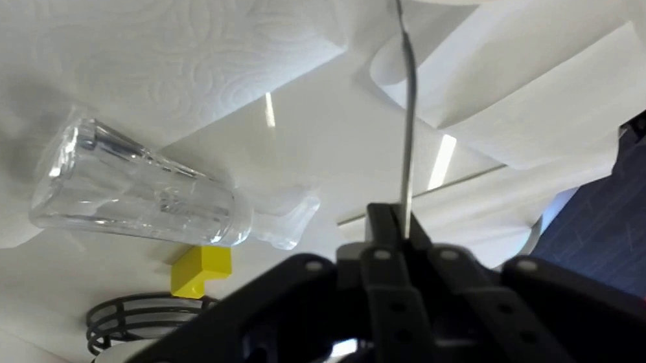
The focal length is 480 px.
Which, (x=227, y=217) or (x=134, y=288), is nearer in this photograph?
(x=227, y=217)

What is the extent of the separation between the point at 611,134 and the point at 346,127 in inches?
8.12

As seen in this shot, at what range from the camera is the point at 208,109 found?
0.838 feet

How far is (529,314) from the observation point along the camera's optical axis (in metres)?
0.10

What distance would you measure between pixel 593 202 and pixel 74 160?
260.7 centimetres

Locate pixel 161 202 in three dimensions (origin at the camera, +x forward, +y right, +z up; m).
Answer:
(0.293, -0.101, -0.013)

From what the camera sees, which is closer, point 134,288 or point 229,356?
point 229,356

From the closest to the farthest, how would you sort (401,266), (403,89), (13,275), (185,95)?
(401,266) < (185,95) < (403,89) < (13,275)

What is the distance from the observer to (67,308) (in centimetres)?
48.2

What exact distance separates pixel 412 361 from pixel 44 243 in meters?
0.37

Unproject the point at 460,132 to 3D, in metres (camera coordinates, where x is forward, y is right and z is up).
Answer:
(0.318, 0.090, 0.032)

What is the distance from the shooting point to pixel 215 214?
0.31 metres

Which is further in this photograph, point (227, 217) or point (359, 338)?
point (227, 217)

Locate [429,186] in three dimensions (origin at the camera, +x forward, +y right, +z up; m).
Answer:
(0.394, 0.087, -0.004)

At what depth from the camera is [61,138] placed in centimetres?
25.9

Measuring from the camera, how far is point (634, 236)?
2793mm

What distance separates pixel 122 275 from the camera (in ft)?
1.44

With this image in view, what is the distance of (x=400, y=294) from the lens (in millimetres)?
103

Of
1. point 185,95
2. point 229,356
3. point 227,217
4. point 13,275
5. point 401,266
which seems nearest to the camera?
point 229,356

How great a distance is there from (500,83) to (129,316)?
410mm

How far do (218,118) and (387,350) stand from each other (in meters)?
0.21

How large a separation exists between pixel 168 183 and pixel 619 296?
24.7 cm

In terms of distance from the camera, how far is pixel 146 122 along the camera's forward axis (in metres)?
0.27
